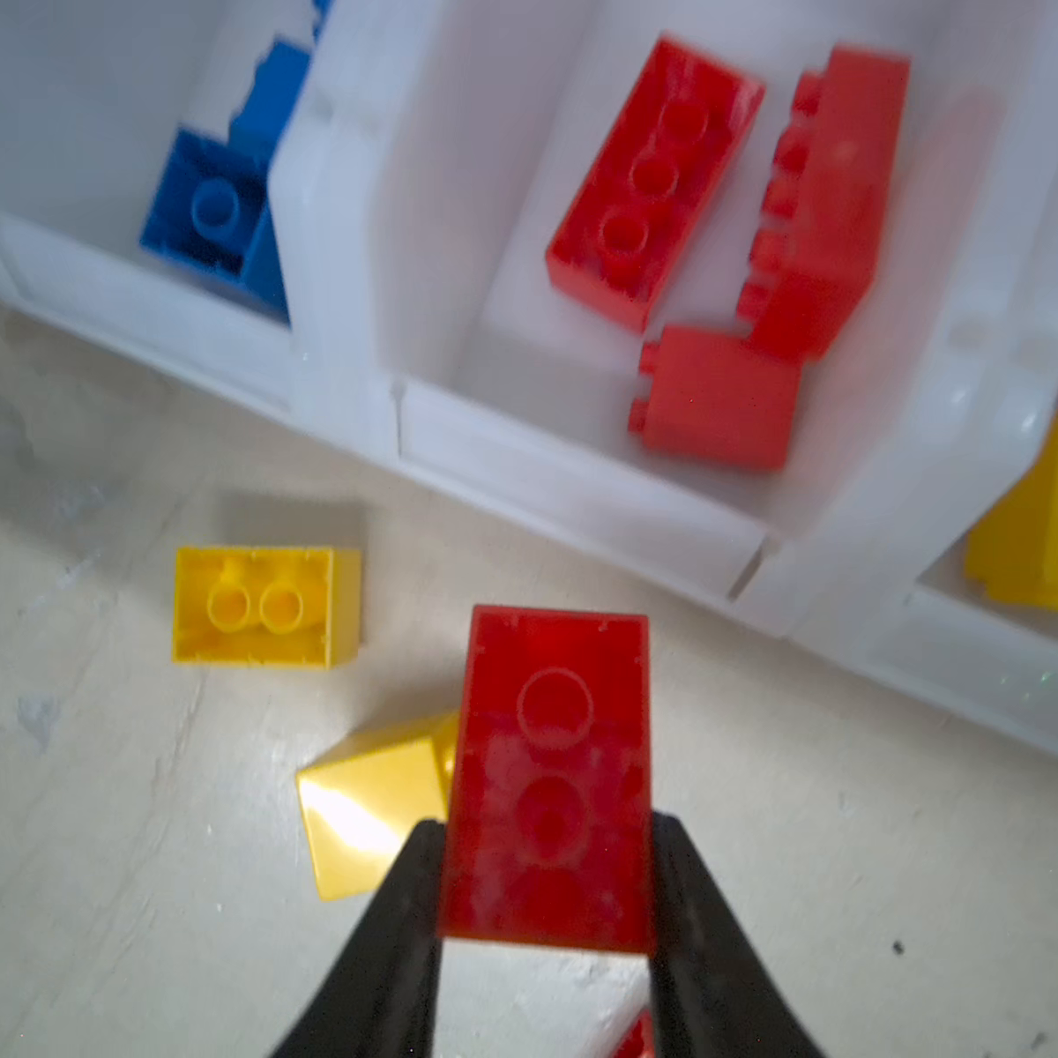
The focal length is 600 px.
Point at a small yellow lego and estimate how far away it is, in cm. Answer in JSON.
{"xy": [264, 607], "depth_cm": 17.2}
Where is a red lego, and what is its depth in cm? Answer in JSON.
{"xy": [681, 126], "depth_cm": 16.2}
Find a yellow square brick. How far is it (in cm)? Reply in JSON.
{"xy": [376, 784], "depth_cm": 15.6}
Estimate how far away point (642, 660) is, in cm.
10.4
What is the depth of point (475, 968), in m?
0.182
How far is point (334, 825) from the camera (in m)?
0.157
